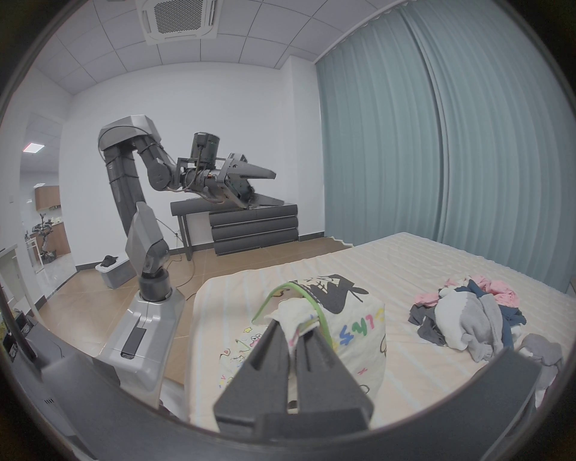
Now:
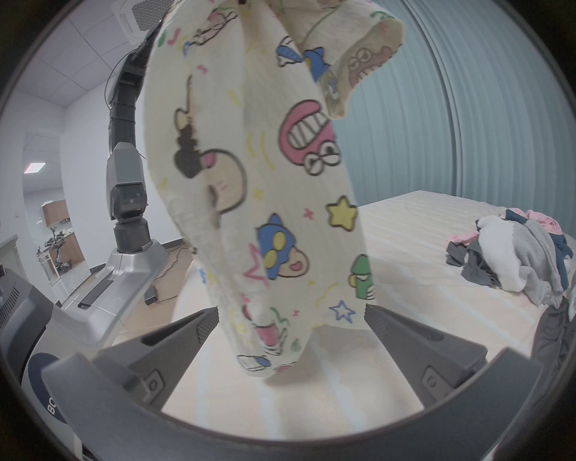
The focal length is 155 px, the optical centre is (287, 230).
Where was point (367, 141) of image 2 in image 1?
[360, 177]
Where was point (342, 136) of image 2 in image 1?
[337, 167]
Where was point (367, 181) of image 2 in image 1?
[356, 213]
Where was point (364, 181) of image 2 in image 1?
[353, 212]
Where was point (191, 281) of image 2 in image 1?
[204, 322]
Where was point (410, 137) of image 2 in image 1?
[400, 178]
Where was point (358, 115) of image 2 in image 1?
[354, 150]
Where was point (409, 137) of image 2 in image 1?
[400, 179]
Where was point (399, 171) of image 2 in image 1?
[386, 209]
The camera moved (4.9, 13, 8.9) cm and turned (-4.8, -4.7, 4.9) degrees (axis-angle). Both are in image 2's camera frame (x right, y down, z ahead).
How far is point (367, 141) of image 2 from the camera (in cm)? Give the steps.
Same point in image 1: (360, 177)
Lens distortion: too large to triangulate
Estimated depth ≈ 142.8 cm
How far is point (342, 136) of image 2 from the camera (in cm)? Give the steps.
Same point in image 1: (337, 167)
Lens distortion: too large to triangulate
Estimated depth ≈ 171.0 cm
